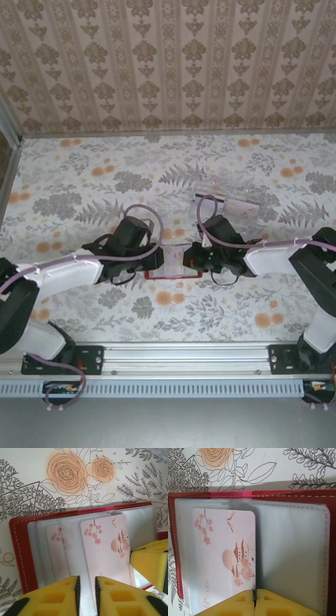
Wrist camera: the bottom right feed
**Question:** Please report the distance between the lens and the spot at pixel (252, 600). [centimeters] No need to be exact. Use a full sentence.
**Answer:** The estimated depth of the spot at pixel (252, 600) from the camera is 8 centimeters.

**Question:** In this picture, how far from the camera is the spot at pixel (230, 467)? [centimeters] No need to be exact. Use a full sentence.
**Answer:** The spot at pixel (230, 467) is at a depth of 11 centimeters.

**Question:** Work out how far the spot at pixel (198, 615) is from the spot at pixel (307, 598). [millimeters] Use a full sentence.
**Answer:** The vector from the spot at pixel (198, 615) to the spot at pixel (307, 598) has a length of 46 millimeters.

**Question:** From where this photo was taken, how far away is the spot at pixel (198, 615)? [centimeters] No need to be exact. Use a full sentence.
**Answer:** The spot at pixel (198, 615) appears at a camera distance of 7 centimeters.

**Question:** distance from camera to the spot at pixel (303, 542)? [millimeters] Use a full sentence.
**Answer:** From the viewpoint of this photo, the spot at pixel (303, 542) is 71 millimeters away.

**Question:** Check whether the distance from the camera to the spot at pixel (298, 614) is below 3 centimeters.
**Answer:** no

